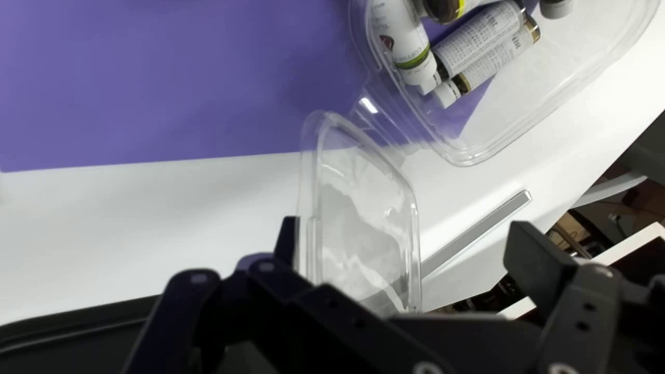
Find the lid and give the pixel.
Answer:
(363, 208)

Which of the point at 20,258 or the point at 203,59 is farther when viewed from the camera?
the point at 20,258

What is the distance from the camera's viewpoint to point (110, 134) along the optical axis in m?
0.212

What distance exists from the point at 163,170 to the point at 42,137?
0.064 metres

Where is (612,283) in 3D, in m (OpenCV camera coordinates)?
(0.080, 0.027, 0.110)

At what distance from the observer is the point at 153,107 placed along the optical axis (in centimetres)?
21.1

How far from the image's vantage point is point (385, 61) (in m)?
0.242

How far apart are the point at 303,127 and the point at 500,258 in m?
0.535

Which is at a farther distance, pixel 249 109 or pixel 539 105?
pixel 539 105

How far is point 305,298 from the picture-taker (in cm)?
9.4

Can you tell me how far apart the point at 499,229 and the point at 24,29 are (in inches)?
22.05

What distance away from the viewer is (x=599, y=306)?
9.2 cm

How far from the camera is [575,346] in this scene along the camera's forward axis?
7.7 centimetres

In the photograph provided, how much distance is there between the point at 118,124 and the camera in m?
0.210

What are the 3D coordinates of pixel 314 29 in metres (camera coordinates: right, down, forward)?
(-0.011, -0.091, 0.216)

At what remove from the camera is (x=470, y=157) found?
38.8 centimetres

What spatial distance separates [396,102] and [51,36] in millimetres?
207

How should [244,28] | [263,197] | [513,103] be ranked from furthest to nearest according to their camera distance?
[513,103] > [263,197] > [244,28]
